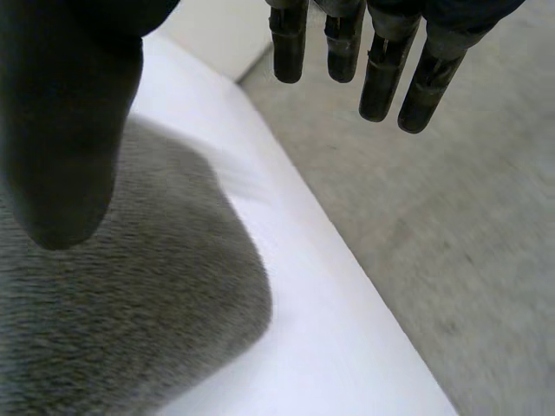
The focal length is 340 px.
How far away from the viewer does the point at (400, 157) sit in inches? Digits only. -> 26.5
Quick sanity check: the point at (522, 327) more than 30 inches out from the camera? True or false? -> False
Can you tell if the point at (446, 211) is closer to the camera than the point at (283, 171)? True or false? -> True
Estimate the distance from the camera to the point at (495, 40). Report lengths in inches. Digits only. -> 23.9
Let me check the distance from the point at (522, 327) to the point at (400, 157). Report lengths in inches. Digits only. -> 13.7
